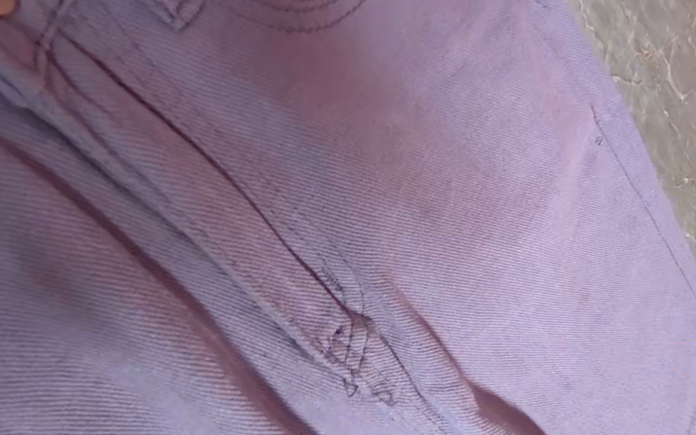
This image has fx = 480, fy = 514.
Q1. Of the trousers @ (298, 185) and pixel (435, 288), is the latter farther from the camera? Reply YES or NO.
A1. YES

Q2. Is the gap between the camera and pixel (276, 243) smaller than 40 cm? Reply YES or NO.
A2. YES

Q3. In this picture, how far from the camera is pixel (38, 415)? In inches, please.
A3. Maybe 5.5 in.

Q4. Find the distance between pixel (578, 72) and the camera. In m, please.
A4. Looks like 0.265 m.

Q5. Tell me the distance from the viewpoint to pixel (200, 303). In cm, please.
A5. Around 16.3 cm.

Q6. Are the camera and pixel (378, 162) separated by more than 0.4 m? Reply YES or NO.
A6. NO

